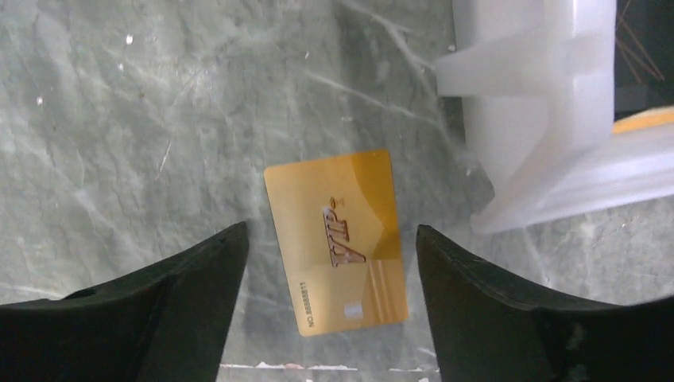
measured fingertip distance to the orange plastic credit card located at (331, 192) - 17mm
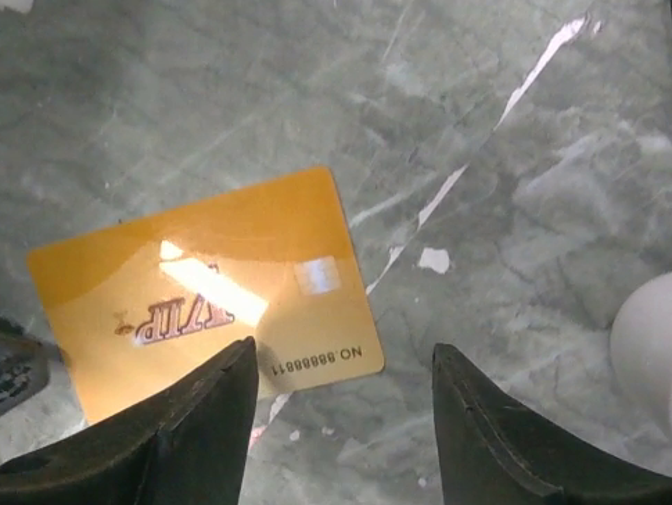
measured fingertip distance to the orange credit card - 37mm
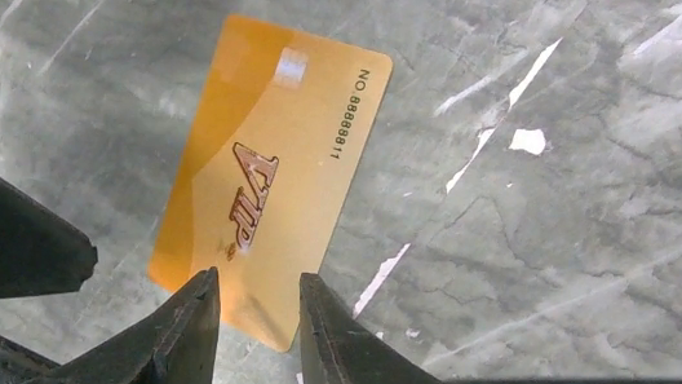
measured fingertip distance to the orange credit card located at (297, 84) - 56mm
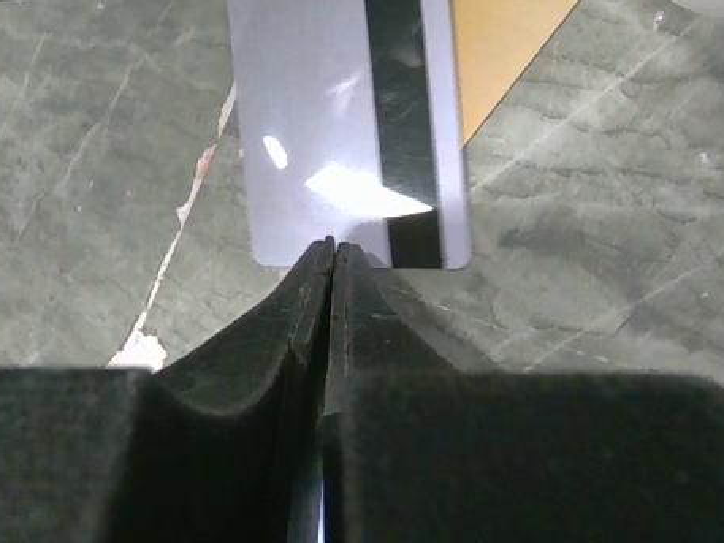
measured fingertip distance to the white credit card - 48mm
